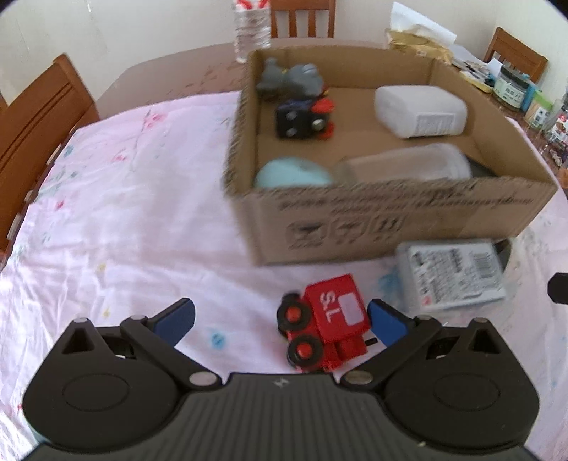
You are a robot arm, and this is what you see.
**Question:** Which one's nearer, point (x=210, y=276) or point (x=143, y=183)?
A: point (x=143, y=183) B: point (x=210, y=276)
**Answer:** B

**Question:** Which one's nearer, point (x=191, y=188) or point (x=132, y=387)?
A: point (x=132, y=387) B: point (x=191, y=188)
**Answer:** A

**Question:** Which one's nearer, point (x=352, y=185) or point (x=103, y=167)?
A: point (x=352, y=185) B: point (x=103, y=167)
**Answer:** A

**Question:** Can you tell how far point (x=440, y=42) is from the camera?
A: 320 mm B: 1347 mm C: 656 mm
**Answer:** A

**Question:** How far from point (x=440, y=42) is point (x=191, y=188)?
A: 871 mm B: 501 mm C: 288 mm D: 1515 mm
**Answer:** B

